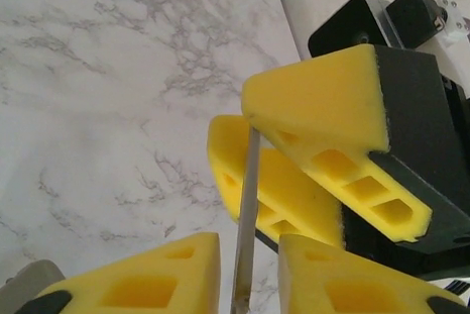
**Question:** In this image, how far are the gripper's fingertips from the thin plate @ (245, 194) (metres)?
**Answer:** roughly 0.015 m

